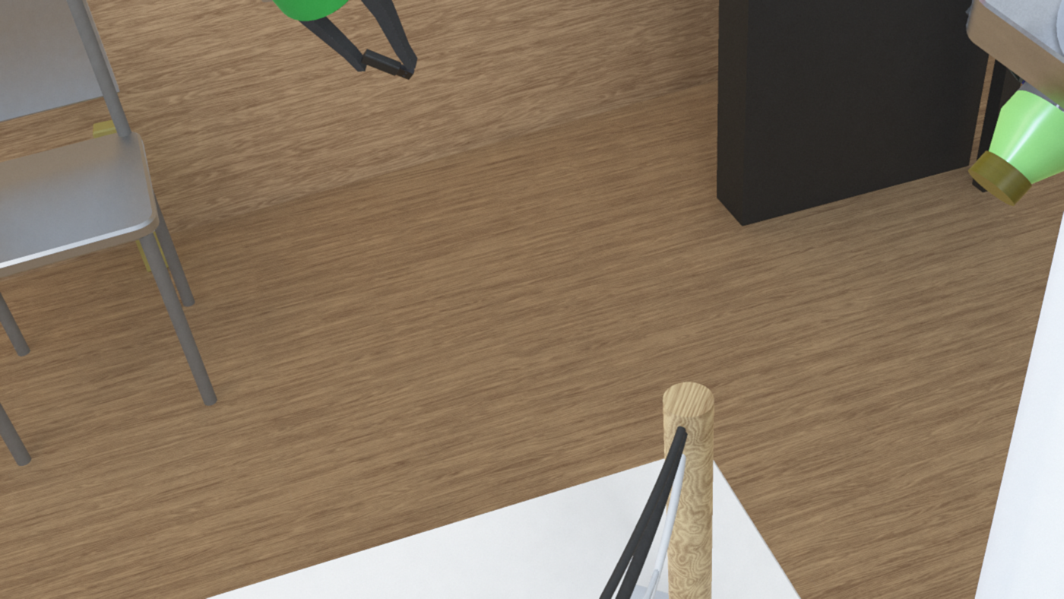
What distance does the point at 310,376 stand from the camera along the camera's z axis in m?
2.260

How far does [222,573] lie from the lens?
1.862 meters

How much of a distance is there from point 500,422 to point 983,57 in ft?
4.695

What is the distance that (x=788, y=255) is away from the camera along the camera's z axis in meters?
2.435

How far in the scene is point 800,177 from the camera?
2.504 m

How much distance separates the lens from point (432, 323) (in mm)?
2364

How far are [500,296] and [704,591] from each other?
1748 millimetres

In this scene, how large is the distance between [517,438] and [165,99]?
1264 millimetres

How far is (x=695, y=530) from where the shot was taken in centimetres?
65.1

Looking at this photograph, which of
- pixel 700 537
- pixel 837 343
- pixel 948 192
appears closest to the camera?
pixel 700 537

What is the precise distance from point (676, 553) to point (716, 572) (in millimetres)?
143

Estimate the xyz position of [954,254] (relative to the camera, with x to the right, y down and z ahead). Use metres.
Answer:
(0.953, -0.102, 2.376)

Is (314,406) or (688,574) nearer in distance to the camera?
(688,574)

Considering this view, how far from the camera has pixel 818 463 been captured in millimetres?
1929

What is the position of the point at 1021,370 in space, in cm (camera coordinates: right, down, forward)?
(96.1, 13.9, 206.5)

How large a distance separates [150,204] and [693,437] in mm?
1630

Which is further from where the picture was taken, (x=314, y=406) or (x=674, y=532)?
(x=314, y=406)

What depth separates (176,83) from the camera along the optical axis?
255.8 cm

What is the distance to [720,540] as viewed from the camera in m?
0.820

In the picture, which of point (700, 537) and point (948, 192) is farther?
point (948, 192)

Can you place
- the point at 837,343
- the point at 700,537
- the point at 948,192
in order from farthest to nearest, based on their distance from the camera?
the point at 948,192
the point at 837,343
the point at 700,537

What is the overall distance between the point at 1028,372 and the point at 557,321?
2.050 meters

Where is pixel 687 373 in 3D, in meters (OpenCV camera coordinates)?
(0.318, 0.151, 2.152)
